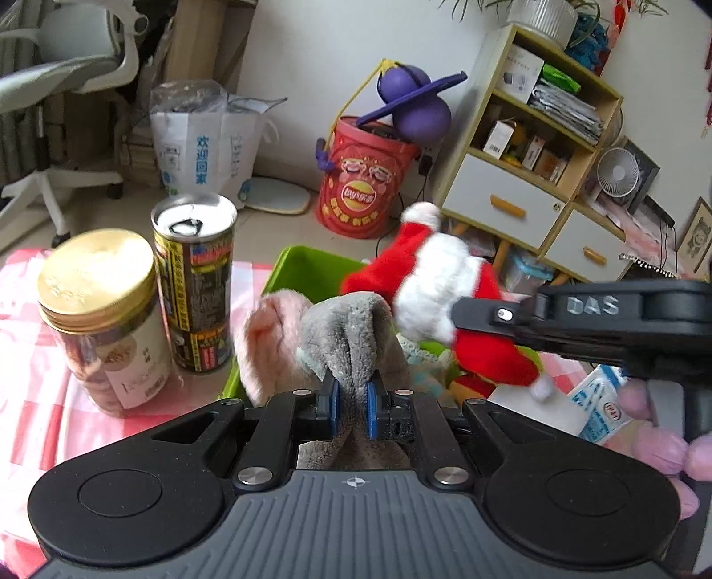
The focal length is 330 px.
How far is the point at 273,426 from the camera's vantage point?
7.8cm

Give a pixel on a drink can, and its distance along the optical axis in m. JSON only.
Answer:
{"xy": [196, 285], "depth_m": 0.184}

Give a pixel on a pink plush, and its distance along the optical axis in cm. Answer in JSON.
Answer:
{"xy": [269, 343], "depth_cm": 17.6}

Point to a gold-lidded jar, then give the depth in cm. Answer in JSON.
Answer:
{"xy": [103, 321], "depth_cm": 13.7}

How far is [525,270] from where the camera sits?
1.034m

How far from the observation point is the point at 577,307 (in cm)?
9.1

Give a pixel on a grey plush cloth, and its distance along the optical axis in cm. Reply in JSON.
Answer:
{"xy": [352, 330], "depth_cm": 14.0}

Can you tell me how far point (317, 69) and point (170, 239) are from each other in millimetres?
1077

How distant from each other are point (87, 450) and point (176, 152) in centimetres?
85.5

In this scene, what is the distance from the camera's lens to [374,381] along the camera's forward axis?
12.7 cm

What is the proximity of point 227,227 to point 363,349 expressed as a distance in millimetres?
107

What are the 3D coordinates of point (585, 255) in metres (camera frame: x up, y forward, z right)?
(0.154, 0.926, 0.782)

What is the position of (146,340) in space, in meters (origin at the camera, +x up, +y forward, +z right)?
(-0.024, 0.172, -0.126)

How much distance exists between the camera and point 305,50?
887mm

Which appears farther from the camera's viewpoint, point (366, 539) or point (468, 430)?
point (468, 430)

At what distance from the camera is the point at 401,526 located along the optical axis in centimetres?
4.6

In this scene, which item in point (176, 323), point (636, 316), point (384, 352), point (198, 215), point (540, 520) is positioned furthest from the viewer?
point (176, 323)

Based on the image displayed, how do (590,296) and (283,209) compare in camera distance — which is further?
(283,209)

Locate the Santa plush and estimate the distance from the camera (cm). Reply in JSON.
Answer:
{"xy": [436, 285], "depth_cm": 18.7}

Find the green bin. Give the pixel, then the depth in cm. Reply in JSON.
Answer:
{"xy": [307, 267], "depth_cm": 29.8}

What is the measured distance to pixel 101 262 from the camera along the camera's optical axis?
0.503 ft

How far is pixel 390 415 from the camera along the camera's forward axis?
9.8cm

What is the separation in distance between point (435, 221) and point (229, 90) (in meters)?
1.195
